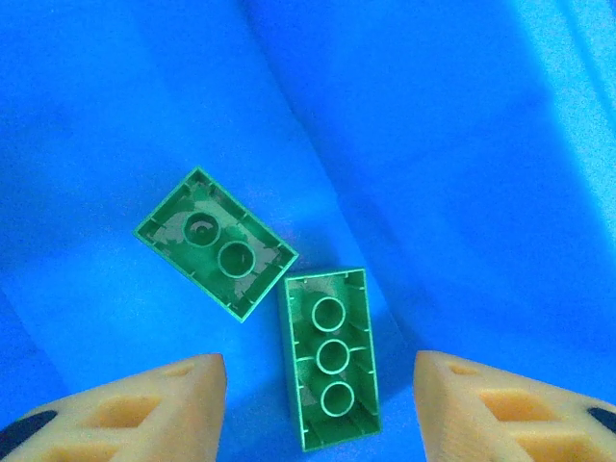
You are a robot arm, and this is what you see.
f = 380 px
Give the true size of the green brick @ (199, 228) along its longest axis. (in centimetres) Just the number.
4.6
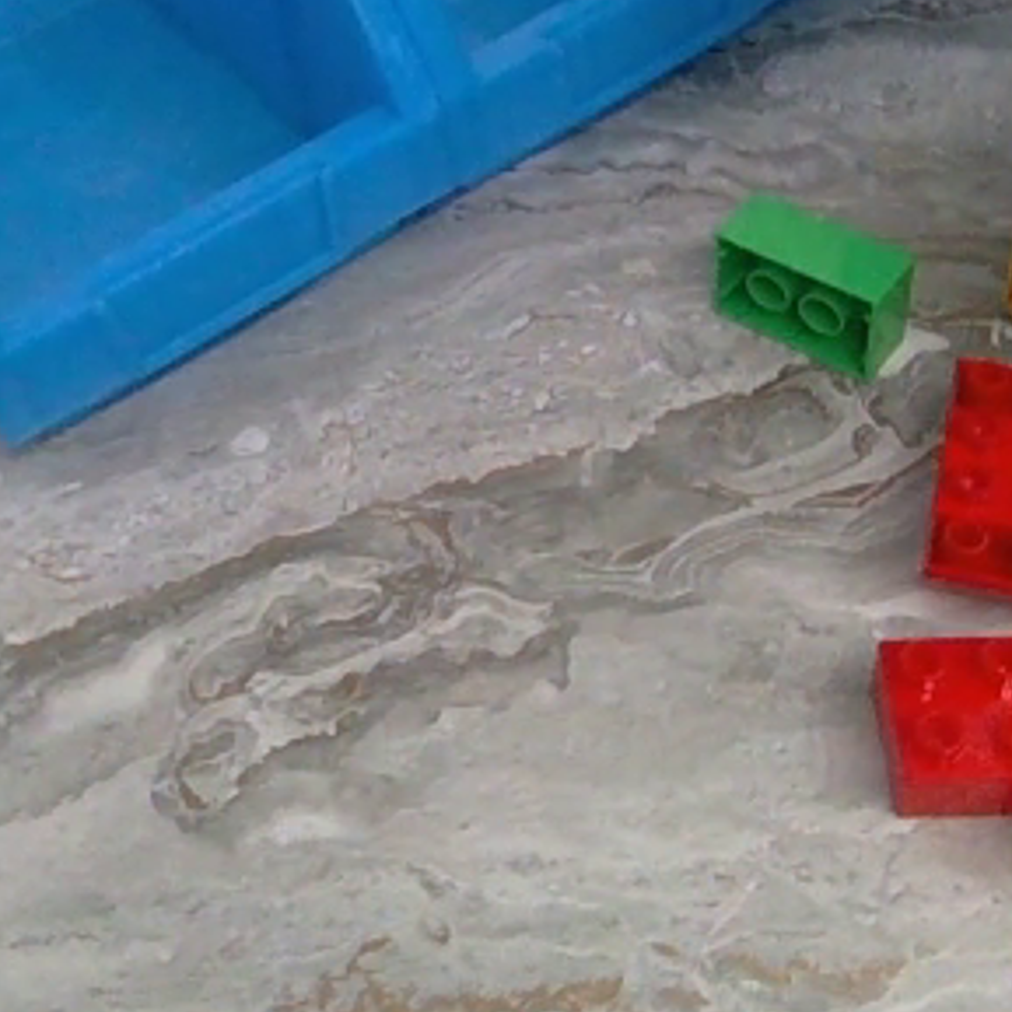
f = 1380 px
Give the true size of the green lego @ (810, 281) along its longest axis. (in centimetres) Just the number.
5.2
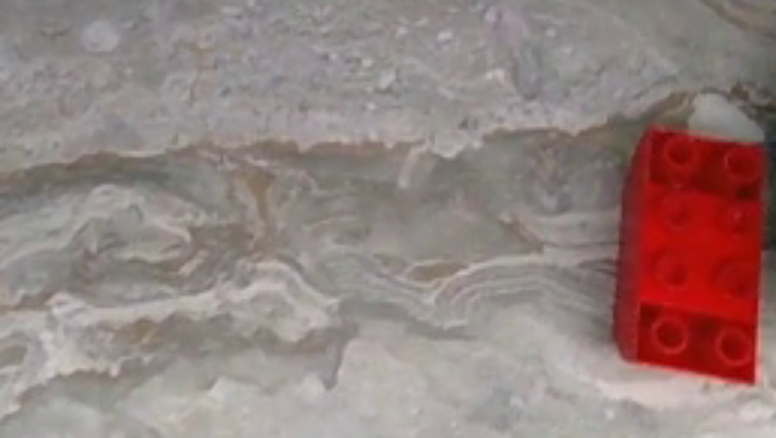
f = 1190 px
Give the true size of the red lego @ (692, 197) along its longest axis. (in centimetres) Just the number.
6.0
